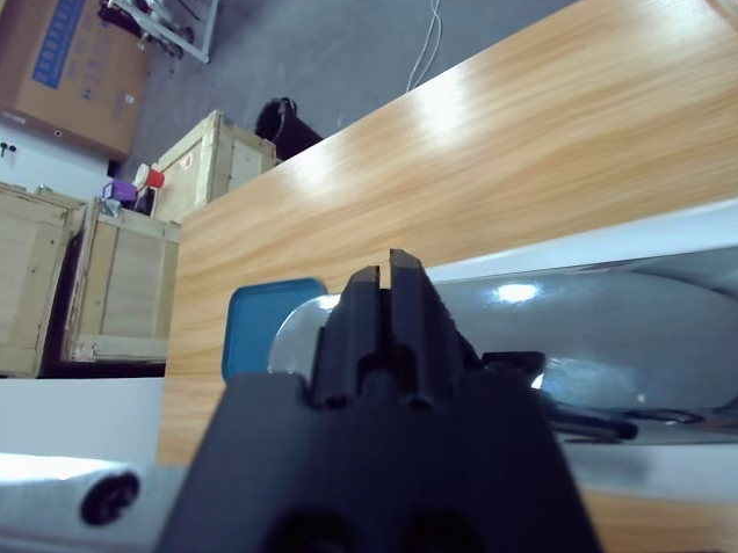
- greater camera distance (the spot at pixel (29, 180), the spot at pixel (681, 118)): spot at pixel (29, 180)
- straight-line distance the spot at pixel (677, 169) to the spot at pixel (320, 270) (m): 0.40
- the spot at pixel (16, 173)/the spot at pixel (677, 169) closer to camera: spot at pixel (677, 169)
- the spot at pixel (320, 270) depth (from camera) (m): 0.50
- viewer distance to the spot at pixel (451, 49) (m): 1.42
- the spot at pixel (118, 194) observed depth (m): 1.50
